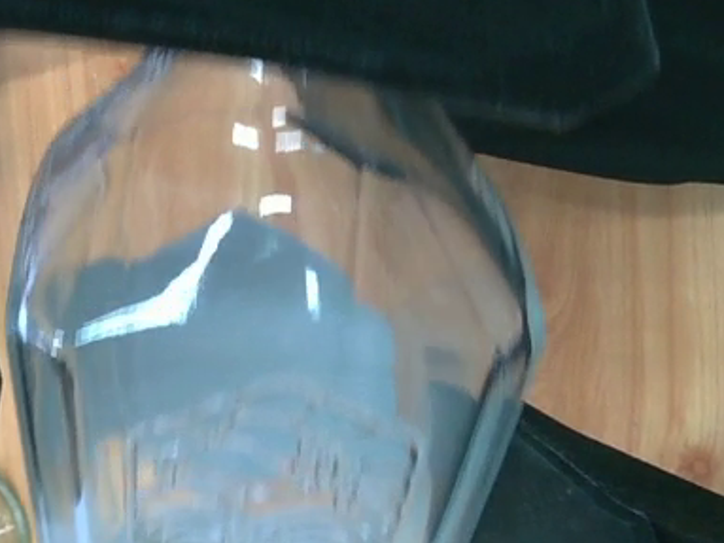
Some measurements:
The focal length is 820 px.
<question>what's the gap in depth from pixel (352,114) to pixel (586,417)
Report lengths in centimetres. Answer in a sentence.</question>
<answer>Measured from the camera, pixel (586,417) sits behind pixel (352,114) by 21.4 cm.</answer>
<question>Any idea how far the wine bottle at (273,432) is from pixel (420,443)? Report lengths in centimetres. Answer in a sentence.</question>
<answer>The 3D distance between the wine bottle at (273,432) and pixel (420,443) comes to 1.8 cm.</answer>
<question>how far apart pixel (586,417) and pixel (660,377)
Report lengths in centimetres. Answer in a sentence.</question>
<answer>The straight-line distance between pixel (586,417) and pixel (660,377) is 2.8 cm.</answer>
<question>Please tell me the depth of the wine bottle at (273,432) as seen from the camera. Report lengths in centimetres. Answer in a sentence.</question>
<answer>The wine bottle at (273,432) has a depth from the camera of 9.6 cm.</answer>
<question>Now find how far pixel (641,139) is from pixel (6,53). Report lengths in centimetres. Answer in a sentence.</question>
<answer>The 3D distance between pixel (6,53) and pixel (641,139) comes to 35.3 cm.</answer>
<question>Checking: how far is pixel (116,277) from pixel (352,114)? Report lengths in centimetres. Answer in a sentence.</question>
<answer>From pixel (116,277) to pixel (352,114) it is 3.1 cm.</answer>
